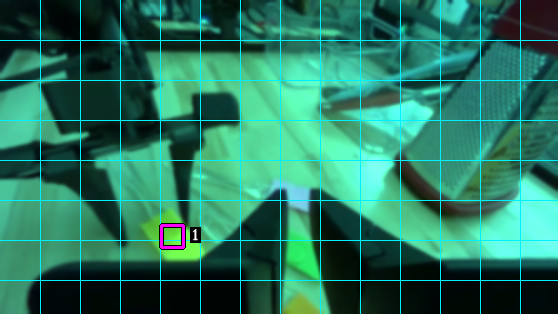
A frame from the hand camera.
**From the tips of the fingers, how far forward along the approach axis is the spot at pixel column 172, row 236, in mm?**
120

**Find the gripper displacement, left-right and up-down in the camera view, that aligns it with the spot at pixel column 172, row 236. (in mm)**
107 to the left, then 103 down

